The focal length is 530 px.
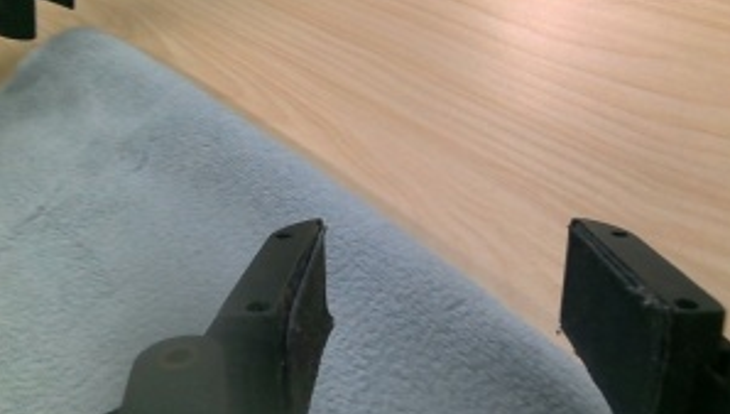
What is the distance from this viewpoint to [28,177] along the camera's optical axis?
27.6cm

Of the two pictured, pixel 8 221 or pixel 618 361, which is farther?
pixel 8 221

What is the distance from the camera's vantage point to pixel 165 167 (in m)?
0.25

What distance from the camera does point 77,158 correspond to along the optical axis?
275 millimetres

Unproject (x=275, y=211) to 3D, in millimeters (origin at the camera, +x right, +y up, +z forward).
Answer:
(-35, -2, 216)

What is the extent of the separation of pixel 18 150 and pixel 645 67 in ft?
1.02

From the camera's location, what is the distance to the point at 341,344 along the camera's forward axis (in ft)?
0.57

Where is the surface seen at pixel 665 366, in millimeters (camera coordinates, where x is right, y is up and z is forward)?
(40, -21, 68)

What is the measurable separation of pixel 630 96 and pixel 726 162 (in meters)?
0.05

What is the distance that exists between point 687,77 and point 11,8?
30.7 cm

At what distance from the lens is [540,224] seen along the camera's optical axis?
185 millimetres

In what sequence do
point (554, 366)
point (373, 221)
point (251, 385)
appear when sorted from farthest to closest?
point (373, 221)
point (554, 366)
point (251, 385)

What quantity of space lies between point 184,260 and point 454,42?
160 mm

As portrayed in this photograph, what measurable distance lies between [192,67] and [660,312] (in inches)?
11.59

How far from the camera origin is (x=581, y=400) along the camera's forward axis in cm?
13.6

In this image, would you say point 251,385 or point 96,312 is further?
point 96,312

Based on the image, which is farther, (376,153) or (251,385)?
(376,153)

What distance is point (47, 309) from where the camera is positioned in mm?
217

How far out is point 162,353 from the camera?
66 millimetres

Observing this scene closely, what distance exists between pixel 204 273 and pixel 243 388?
0.469 ft

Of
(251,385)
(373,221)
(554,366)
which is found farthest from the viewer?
(373,221)

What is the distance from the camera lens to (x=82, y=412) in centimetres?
18.3

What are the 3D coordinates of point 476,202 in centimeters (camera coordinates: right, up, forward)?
(4.2, 0.2, 19.8)
